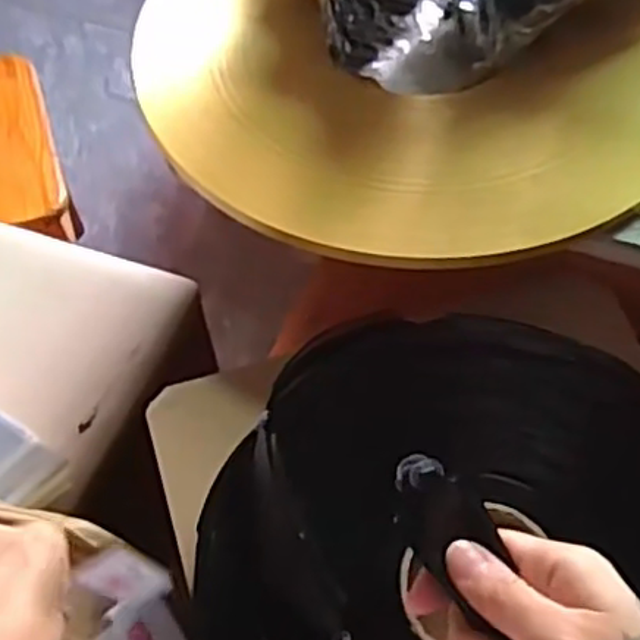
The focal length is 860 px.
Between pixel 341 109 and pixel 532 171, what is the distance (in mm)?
127

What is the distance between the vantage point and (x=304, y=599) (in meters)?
0.41

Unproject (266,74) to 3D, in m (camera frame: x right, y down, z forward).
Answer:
(-0.034, -0.160, 0.583)

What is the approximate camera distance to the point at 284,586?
41.7 cm

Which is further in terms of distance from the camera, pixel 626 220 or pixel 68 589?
pixel 626 220

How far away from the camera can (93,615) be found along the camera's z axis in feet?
1.54

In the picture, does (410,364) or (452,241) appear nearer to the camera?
(410,364)

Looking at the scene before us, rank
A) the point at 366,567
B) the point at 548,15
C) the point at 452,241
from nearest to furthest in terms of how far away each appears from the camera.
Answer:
the point at 366,567 < the point at 452,241 < the point at 548,15

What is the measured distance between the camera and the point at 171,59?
589 millimetres

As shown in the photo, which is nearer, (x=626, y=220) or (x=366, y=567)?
(x=366, y=567)

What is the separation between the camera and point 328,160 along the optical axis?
0.53m

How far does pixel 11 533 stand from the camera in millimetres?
393

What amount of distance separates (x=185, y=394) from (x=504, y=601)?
0.877 ft

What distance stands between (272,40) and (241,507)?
1.071 ft

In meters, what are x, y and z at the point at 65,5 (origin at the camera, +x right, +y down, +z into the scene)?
(-0.446, -0.550, 1.595)

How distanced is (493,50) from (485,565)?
360 mm

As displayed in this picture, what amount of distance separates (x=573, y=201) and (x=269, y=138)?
18.9 cm

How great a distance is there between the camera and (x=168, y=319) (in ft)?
2.37

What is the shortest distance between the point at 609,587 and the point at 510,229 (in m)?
0.26

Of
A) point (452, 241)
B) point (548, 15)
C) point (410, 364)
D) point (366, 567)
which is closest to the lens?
point (366, 567)

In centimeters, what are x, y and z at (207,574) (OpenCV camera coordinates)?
(-5.7, 13.0, 43.1)

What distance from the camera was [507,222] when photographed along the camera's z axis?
0.51 metres

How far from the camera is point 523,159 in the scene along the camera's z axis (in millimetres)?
534
